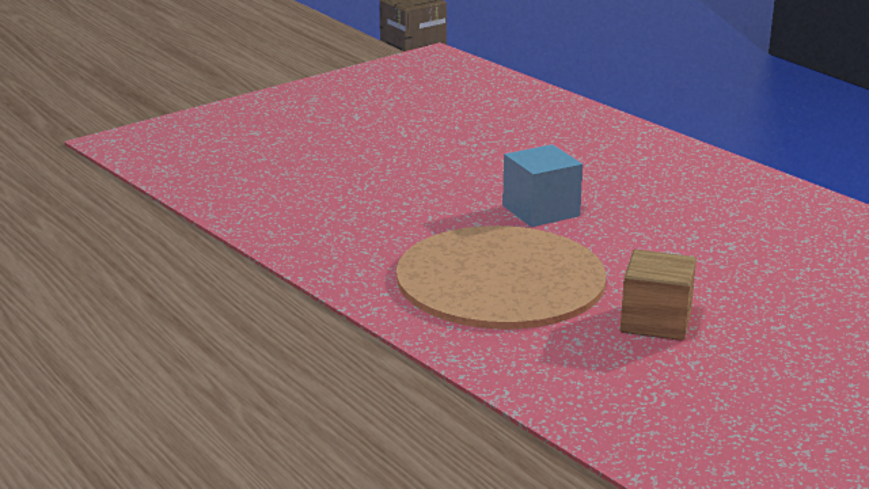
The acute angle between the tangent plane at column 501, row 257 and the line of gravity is 90°.
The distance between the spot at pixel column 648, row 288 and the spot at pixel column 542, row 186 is 5.0 in.
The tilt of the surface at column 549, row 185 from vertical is 0°.
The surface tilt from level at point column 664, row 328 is 90°.
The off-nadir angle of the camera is 64°.
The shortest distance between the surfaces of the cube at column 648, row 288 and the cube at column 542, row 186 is 3.7 in.
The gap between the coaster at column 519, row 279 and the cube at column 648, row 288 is 0.6 in.
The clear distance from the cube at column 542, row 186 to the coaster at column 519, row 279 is 0.4 in.
